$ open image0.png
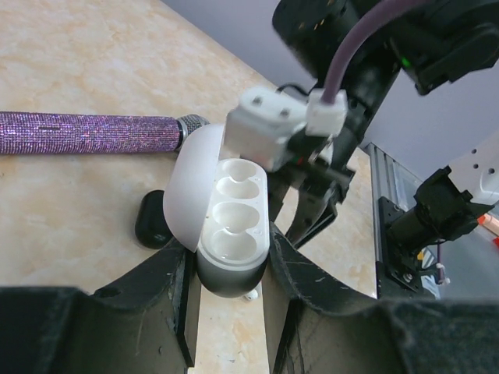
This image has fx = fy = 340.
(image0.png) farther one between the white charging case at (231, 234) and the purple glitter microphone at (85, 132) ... the purple glitter microphone
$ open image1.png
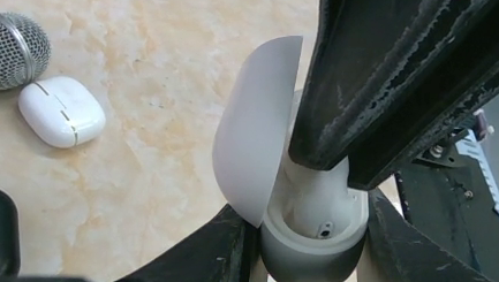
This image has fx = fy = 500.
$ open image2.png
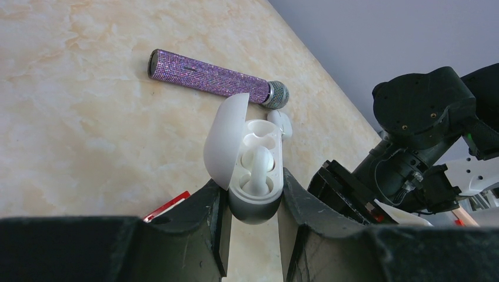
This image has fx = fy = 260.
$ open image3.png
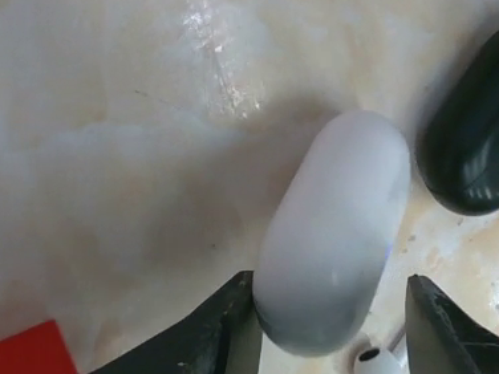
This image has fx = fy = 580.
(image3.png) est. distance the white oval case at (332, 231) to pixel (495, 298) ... 12.6 cm
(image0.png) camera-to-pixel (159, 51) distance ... 56.5 cm
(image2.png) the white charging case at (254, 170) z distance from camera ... 10.8 cm
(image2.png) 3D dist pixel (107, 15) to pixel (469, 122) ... 43.5 cm
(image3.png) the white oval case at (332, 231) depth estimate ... 12.2 cm
